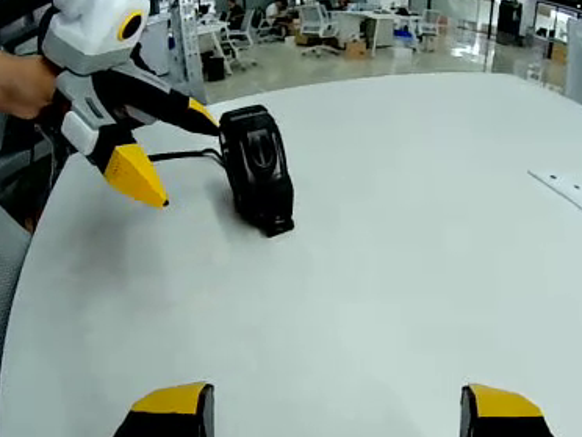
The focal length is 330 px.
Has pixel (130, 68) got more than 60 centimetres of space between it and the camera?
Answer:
no
